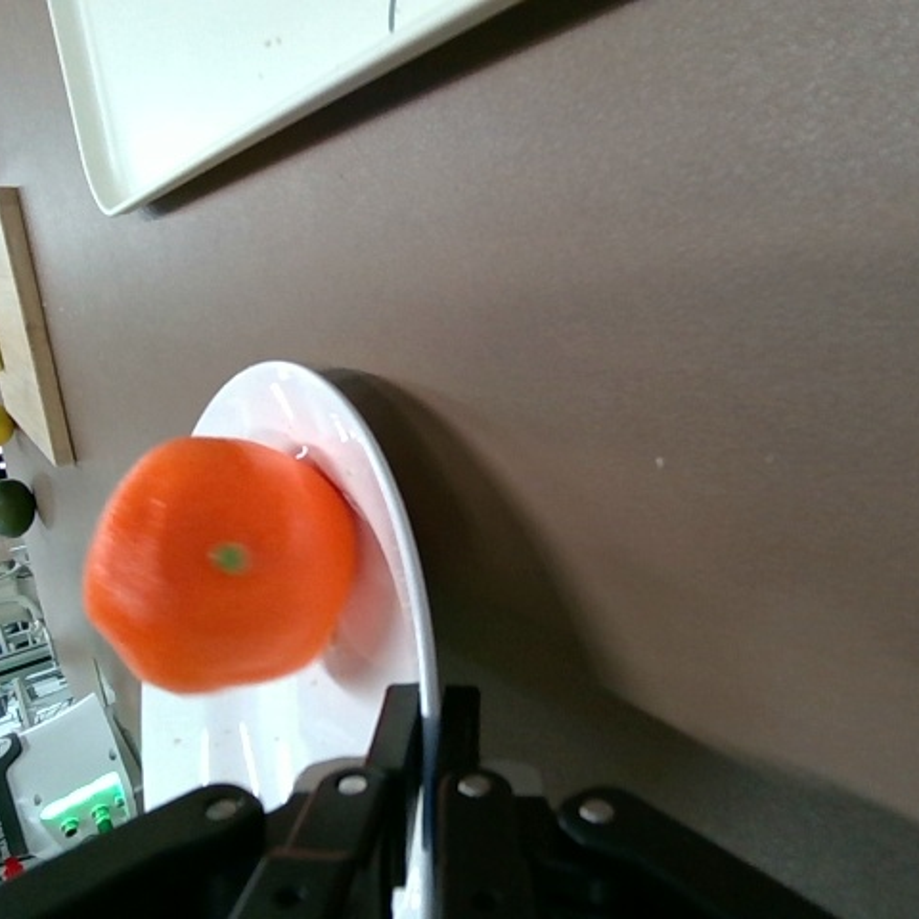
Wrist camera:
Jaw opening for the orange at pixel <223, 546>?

Somewhere near 68 millimetres.

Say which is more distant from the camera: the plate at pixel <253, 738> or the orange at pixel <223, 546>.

The plate sits farther back.

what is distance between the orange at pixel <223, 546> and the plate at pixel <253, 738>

Straight line: 127 millimetres.

